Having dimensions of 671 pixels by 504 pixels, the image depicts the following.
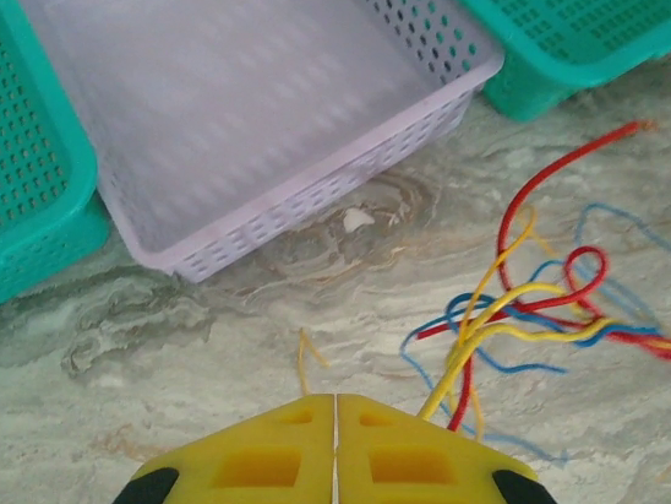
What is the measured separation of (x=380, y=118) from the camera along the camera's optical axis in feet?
1.23

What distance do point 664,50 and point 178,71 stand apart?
342 millimetres

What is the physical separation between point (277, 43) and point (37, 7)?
0.20 meters

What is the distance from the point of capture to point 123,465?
30.2 centimetres

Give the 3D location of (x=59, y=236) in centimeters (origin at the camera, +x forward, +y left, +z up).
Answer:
(28.3, 16.5, 1.0)

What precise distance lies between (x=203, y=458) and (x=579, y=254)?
1.072 ft

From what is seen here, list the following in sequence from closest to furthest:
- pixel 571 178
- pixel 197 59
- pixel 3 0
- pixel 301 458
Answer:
pixel 301 458, pixel 3 0, pixel 571 178, pixel 197 59

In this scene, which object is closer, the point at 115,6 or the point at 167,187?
the point at 167,187

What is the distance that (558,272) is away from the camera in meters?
0.33

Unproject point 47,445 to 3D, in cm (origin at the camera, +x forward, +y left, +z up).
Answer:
(30.7, 18.6, -12.5)

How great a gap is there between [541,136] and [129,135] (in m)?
0.32

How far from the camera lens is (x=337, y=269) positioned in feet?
1.11

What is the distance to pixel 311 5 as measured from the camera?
41.1 cm

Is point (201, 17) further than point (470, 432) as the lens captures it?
Yes

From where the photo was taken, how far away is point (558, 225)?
34.4 centimetres

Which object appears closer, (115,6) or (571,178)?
(571,178)

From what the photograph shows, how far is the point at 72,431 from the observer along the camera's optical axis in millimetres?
309

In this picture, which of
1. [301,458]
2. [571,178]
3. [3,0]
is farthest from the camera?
[571,178]

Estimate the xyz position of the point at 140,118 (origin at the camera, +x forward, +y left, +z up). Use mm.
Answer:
(380, 157, 108)

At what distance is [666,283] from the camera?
32.8 cm

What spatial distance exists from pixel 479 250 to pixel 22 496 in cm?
33.7

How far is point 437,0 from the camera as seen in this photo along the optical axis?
31.5 centimetres

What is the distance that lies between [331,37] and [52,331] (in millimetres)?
314
